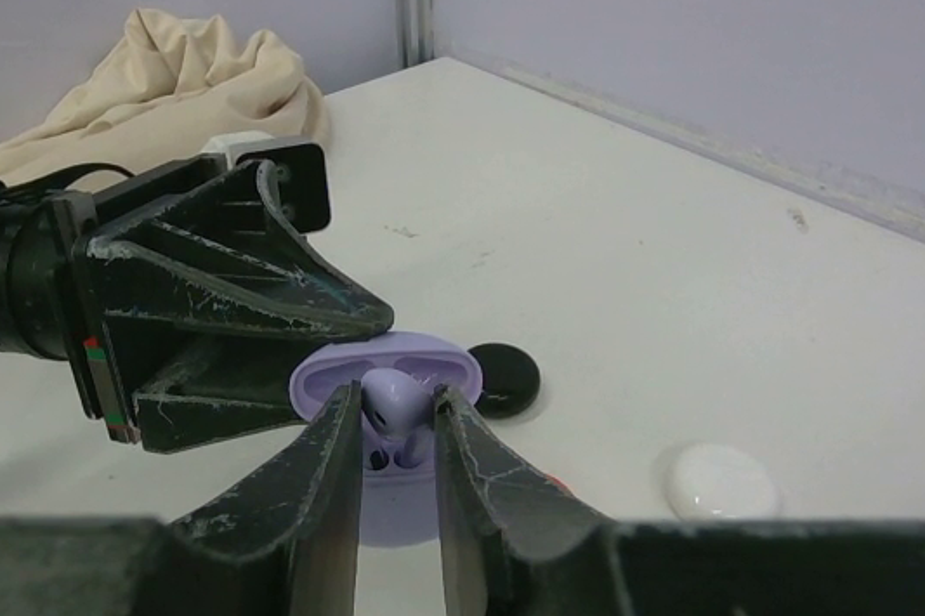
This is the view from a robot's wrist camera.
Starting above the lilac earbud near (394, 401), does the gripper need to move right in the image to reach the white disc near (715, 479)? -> yes
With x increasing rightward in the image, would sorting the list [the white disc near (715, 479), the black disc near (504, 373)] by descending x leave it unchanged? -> yes
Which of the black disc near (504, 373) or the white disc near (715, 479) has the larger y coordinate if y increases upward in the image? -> the black disc
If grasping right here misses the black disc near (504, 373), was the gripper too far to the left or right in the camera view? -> left
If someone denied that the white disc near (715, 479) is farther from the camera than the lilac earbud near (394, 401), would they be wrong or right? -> wrong
